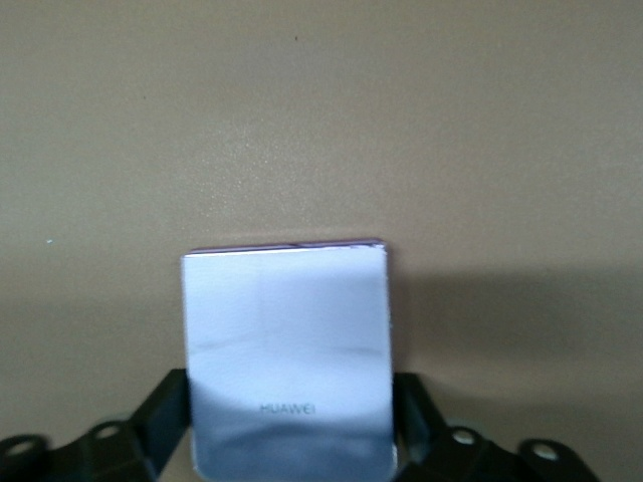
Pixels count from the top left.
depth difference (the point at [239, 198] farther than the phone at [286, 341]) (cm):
2.3
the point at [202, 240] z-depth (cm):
15.9
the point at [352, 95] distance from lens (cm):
15.2
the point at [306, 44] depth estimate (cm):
15.4
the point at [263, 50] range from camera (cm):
15.6
